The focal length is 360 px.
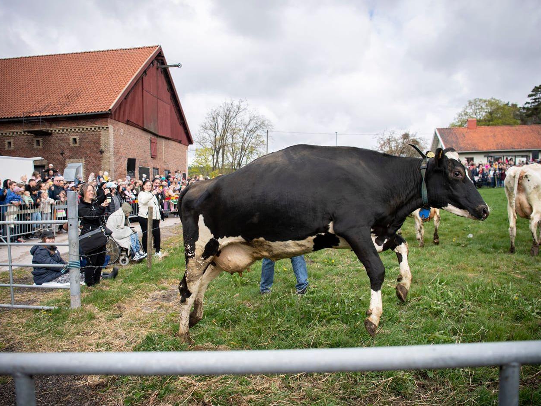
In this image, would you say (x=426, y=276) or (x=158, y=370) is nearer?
(x=158, y=370)

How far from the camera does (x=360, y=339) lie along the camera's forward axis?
381cm

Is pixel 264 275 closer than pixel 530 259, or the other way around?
pixel 264 275

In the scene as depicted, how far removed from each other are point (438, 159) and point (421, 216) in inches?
30.6

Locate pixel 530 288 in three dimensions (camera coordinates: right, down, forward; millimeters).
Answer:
(3886, 1284, 5385)

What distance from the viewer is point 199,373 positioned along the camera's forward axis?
98cm

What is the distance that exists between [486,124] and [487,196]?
49.9m

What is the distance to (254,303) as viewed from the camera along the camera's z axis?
5263 mm

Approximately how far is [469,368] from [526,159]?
5257 cm

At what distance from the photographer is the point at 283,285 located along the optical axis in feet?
19.7

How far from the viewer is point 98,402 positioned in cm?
315

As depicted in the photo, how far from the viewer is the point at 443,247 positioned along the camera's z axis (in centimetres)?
863

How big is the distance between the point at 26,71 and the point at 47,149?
27.7 feet

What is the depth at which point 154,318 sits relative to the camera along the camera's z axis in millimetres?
4921

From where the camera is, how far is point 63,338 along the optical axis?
4.41 metres

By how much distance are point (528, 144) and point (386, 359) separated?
5797 cm

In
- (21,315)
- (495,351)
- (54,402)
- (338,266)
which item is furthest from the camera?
(338,266)

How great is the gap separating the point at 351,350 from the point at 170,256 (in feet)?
27.4

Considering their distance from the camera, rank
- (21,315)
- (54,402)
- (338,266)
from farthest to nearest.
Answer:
(338,266) → (21,315) → (54,402)

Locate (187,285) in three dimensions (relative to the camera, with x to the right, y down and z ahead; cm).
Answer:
(-98, 96, 425)

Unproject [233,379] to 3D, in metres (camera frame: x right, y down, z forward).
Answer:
(-0.33, 1.59, 3.26)

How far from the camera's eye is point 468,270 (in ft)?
21.7

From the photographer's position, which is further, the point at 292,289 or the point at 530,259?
the point at 530,259
